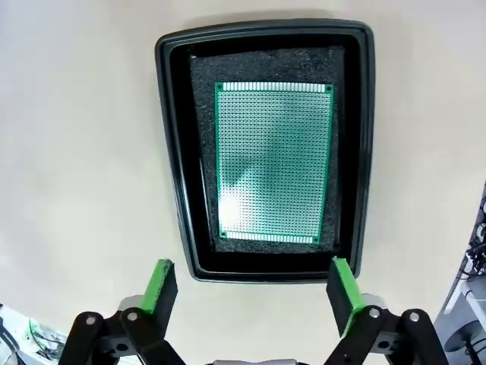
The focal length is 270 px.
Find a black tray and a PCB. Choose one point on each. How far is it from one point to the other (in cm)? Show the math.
Black tray: pixel (173, 152), depth ≈ 18.1 cm
PCB: pixel (273, 160), depth ≈ 19.1 cm
Gap in the image plane ≈ 6.9 cm
Depth gap = 19.1 - 18.1 = 1.0 cm
Straight-line distance = sqrt(gap in the image plane^2 + depth gap^2) = sqrt(6.9^2 + 1.0^2) = 7.0 cm
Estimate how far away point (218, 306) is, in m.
0.27
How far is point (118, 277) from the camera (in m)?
0.27
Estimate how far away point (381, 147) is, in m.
0.19
